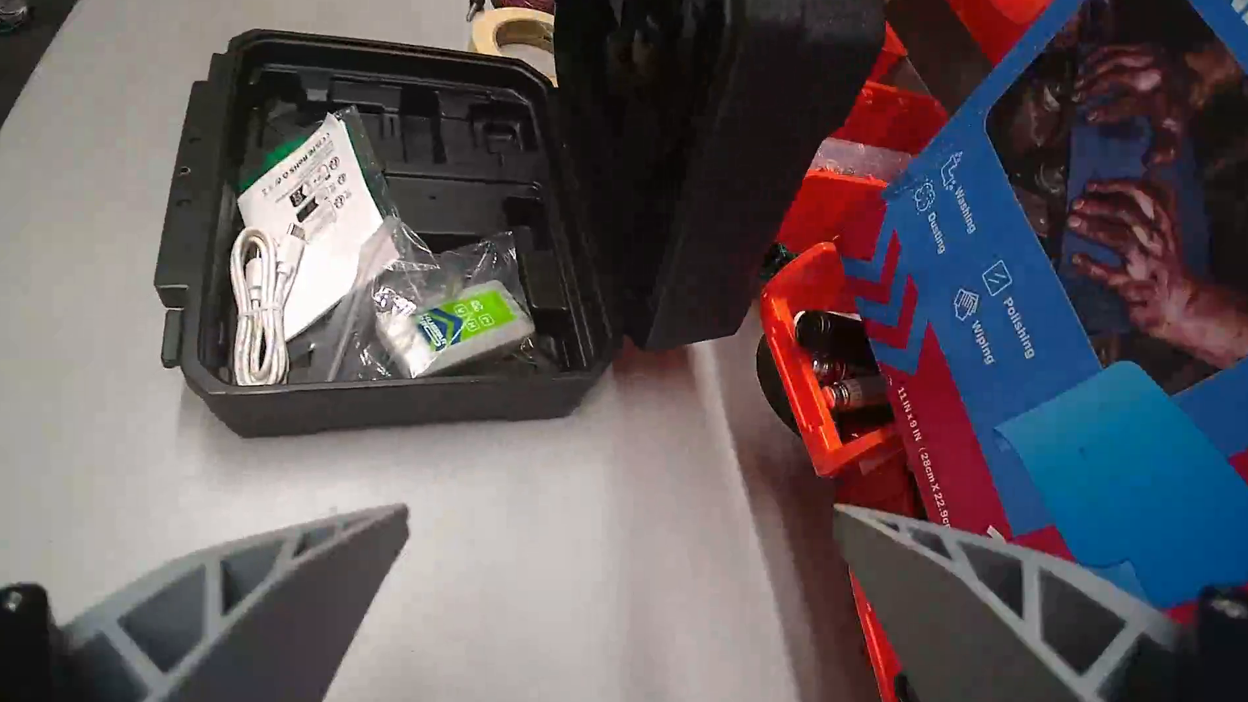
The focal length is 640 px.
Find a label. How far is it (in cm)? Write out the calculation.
Pixel: (459, 319)
Endpoints: (423, 334), (506, 301)
Span in the image = √((506 - 423)² + (334 - 301)²) = 89 px
Real span ≈ 5.0 cm
Distance from the camera = focal length × real span / span in the image = 640 × 5.0 / 89 = 36.0 cm
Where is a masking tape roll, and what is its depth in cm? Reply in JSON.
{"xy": [495, 28], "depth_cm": 52.6}
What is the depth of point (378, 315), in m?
0.328
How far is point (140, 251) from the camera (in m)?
0.338
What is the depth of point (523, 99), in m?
0.445
